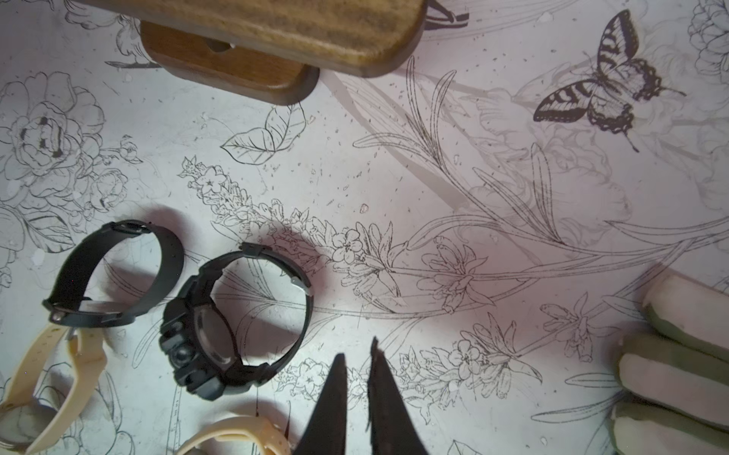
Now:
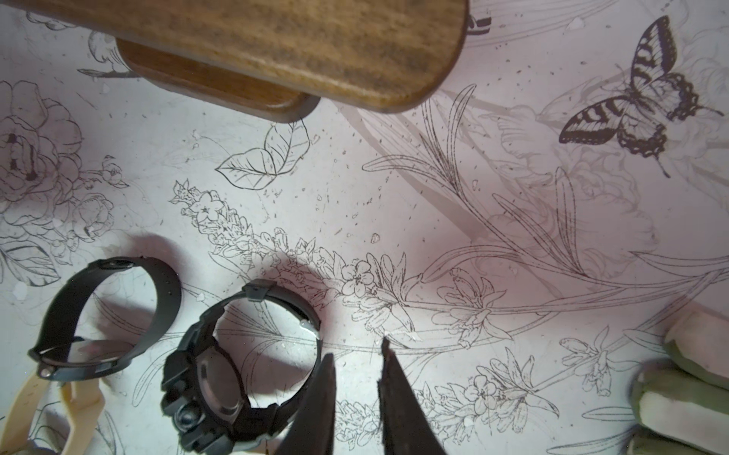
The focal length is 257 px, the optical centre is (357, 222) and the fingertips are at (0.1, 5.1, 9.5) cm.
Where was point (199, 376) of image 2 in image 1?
[196, 324]
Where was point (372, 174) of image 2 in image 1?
[362, 150]
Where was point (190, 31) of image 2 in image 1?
[202, 4]
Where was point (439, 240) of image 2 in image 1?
[424, 210]
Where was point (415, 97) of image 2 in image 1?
[387, 55]
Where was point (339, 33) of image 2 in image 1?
[323, 2]
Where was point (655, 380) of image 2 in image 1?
[634, 341]
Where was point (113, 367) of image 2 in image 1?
[118, 319]
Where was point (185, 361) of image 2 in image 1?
[183, 307]
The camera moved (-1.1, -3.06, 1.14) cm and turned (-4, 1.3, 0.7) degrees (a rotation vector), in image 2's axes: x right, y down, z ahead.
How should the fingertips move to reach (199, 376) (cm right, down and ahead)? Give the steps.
Match in image 1: (196, 324)
Lens distortion: small
Corrected for the turn = (196, 324) rotated by (4, -1.3, -0.7) degrees = (193, 307)
Disparity in y = 307 - 376 = -69 px
Pixels from centre = 307 - 222 = 85 px
Depth = (focal length × move down - pixels from centre × move ahead) / disparity = (257 × (-3.06) - 85 × 1.14) / (-69) = (-786.42 - 96.9) / (-69) = -883.32 / (-69) = 12.8 cm
Right of the camera ≈ -7.9 cm
Down from the camera ≈ 7.2 cm
From the fingertips = (right, down, depth) - fingertips = (-7.9, 7.2, 12.8) - (0.1, 5.1, 9.5) = (-8.0, 2.1, 3.3) cm
Between the fingers? no
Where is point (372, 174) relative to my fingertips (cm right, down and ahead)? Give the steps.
Match in image 1: (362, 150)
Lens distortion: small
Corrected for the turn = (362, 150) rotated by (4, -1.3, -0.7) degrees = (355, 130)
Disparity in y = 130 - 174 = -44 px
Pixels from centre = 130 - 222 = -92 px
Depth = (focal length × move down - pixels from centre × move ahead) / disparity = (257 × (-3.06) - (-92) × 1.14) / (-44) = (-786.42 - (-104.88)) / (-44) = -681.54 / (-44) = 15.5 cm
Right of the camera ≈ 0.9 cm
Down from the camera ≈ -2.7 cm
From the fingertips = (right, down, depth) - fingertips = (0.9, -2.7, 15.5) - (0.1, 5.1, 9.5) = (0.8, -7.8, 6.0) cm
Between the fingers? no
